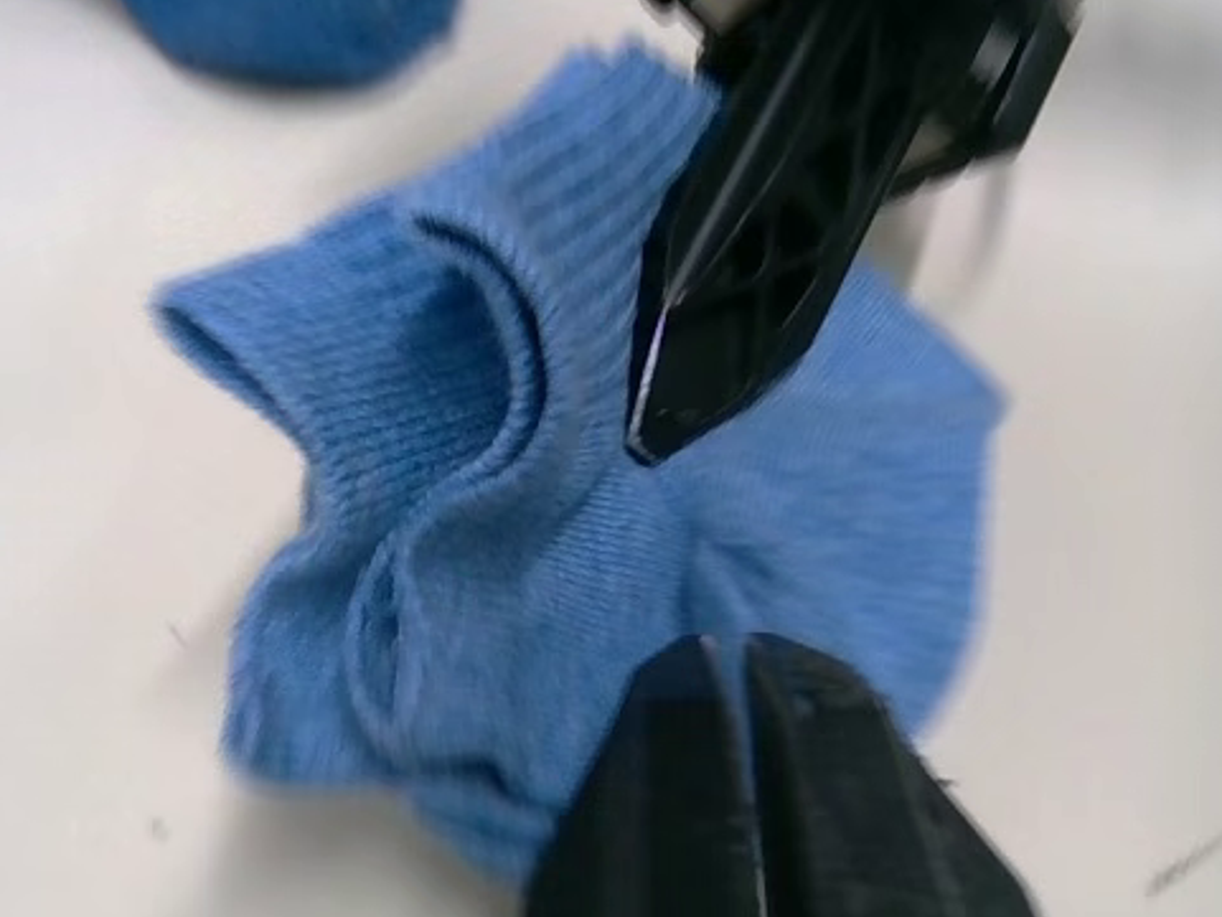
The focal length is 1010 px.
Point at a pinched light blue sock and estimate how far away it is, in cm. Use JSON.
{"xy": [288, 24], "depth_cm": 21.6}
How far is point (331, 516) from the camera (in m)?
0.087
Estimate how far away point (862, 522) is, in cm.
14.3
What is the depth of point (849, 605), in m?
0.134
